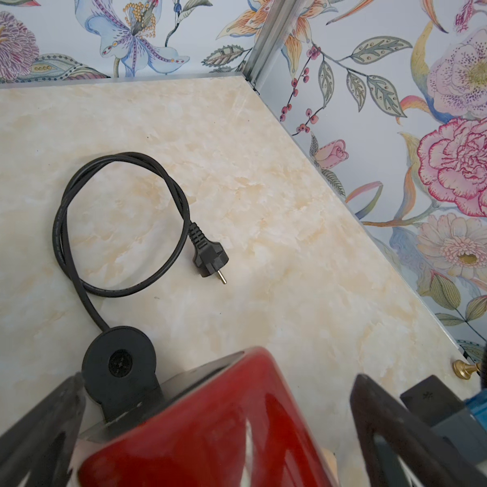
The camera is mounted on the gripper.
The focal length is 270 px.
The plug lies roughly 21.0cm from the fingertips.
